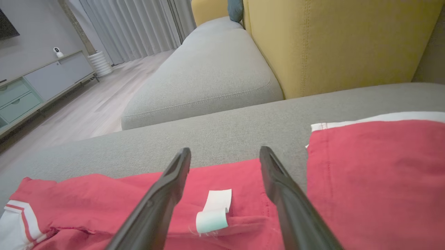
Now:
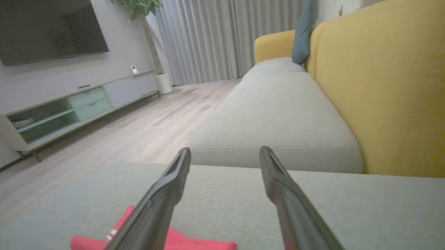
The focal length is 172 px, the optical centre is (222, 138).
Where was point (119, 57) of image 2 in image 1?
[35, 40]
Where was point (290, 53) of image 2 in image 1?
[227, 12]
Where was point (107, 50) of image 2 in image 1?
[16, 33]
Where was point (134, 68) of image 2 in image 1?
[58, 51]
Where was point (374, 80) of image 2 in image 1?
[279, 18]
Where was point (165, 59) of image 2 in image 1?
[95, 35]
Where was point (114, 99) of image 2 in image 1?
[42, 92]
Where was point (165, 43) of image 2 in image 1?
[89, 16]
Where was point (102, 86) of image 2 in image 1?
[22, 78]
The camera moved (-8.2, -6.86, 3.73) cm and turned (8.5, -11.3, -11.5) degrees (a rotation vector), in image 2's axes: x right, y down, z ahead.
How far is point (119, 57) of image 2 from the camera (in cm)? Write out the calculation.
Same point in image 1: (35, 40)
Lens distortion: too large to triangulate
Depth by eye ≈ 265.0 cm
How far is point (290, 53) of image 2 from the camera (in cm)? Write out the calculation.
Same point in image 1: (227, 12)
Lens distortion: small
With the camera's turn undone = (227, 12) rotated by (-8.5, 11.3, 11.5) degrees = (281, 50)
Parallax in x = 281 - 290 = -9 px, too small to triangulate
Depth by eye ≈ 228.9 cm
